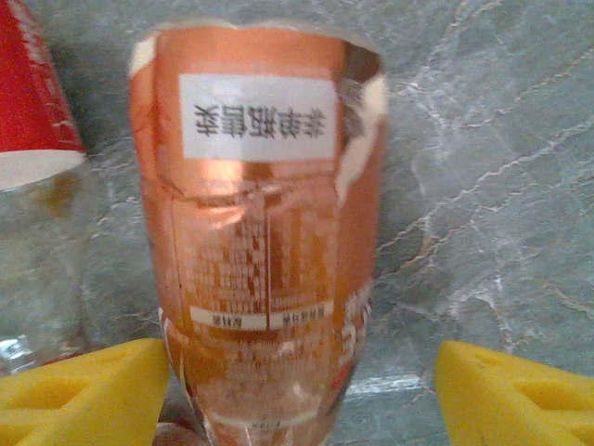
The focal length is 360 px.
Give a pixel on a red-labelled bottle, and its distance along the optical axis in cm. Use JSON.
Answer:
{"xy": [29, 83], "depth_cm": 9.8}

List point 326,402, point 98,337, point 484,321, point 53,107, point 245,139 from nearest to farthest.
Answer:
point 245,139 → point 326,402 → point 53,107 → point 484,321 → point 98,337

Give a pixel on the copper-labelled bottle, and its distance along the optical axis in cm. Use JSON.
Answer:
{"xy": [260, 231], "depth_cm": 6.5}

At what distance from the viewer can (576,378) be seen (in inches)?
2.77

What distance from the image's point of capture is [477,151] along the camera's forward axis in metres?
0.117

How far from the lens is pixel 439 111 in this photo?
116mm

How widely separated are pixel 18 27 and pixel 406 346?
6.16 inches

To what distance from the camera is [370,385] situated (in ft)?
0.446

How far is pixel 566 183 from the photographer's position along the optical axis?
4.54 inches

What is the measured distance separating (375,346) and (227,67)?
110mm

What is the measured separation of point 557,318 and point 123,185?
161 millimetres

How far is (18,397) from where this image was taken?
0.064 meters

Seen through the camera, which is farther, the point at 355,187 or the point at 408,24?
the point at 408,24

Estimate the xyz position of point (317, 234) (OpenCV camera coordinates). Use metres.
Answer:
(0.003, 0.003, 0.070)

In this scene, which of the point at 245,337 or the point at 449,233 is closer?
the point at 245,337

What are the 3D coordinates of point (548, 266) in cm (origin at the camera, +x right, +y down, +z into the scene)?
(8.3, 1.5, 12.0)

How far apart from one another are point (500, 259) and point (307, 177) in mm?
89

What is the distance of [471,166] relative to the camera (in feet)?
0.387

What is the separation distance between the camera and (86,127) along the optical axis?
0.133 metres
